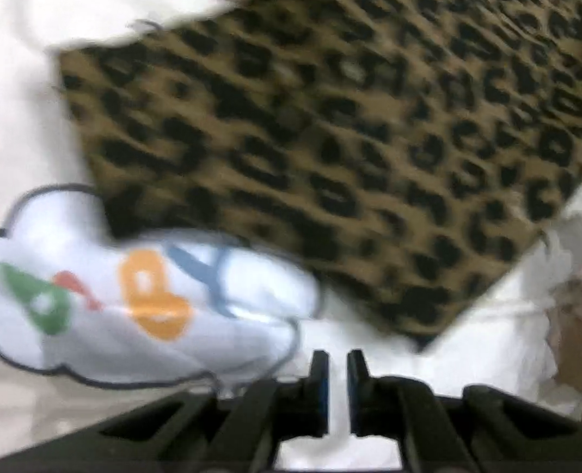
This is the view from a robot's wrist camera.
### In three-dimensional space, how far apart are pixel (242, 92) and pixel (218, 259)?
Around 7.6 centimetres

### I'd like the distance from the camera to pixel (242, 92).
Around 17.6 centimetres

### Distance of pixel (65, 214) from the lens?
Around 16.1 centimetres

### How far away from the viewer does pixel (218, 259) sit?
Around 17.3 centimetres

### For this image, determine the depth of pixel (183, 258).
Around 16.9 centimetres

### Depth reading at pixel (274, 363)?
Around 17.7 centimetres

